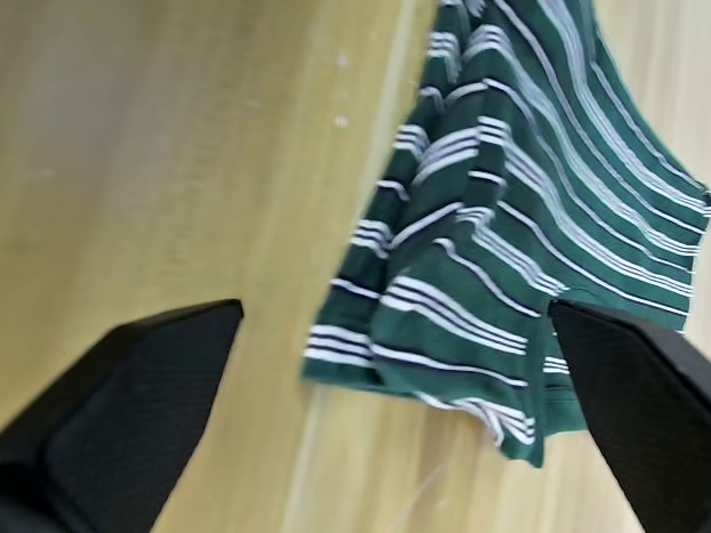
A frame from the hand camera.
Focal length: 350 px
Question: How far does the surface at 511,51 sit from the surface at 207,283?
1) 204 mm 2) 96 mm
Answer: 1

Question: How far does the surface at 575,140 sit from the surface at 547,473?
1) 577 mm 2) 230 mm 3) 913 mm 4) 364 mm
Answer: 2

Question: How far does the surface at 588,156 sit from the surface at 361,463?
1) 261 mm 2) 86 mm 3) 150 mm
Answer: 1

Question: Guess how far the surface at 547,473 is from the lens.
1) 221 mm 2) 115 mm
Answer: 1

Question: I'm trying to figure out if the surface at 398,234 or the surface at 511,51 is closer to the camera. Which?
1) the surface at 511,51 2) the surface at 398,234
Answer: 2

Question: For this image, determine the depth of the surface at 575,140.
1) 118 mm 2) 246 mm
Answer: 2

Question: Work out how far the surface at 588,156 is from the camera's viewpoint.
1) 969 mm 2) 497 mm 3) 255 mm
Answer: 3

